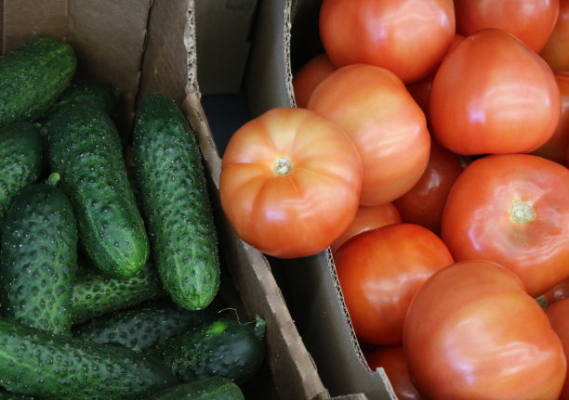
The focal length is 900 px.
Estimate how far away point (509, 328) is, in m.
0.428
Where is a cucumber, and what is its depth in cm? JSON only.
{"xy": [175, 202], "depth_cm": 51.5}
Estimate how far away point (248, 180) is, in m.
0.455
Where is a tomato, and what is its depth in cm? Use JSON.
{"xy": [290, 182], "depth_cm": 44.9}
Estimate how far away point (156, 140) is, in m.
0.530
